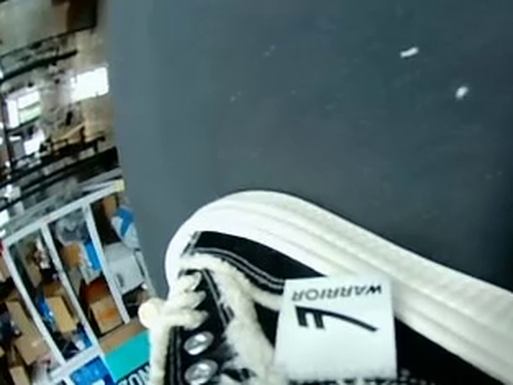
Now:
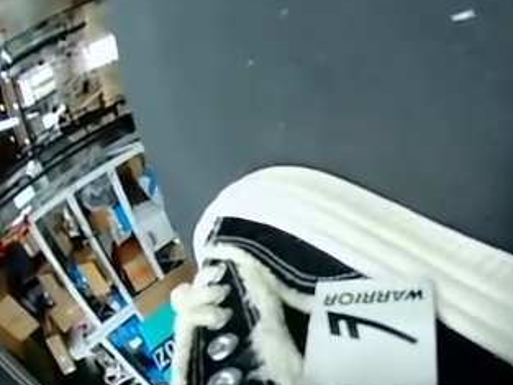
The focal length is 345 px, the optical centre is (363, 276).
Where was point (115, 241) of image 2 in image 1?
[84, 279]
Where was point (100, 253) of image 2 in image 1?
[69, 289]
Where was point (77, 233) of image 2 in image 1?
[48, 265]
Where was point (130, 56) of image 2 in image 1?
[123, 79]
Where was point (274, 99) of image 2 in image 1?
[252, 130]
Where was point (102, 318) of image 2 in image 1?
[66, 356]
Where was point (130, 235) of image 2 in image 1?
[99, 274]
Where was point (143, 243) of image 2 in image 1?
[111, 284]
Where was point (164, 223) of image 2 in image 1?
[133, 267]
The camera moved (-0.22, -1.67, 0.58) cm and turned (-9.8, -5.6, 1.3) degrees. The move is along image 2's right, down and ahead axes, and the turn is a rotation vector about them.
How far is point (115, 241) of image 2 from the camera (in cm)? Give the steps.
In image 1: (84, 279)
Lens distortion: too large to triangulate
Depth by eye: about 224.4 cm
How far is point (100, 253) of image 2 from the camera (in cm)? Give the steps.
In image 1: (69, 289)
Lens distortion: too large to triangulate
Depth by eye: about 206.1 cm
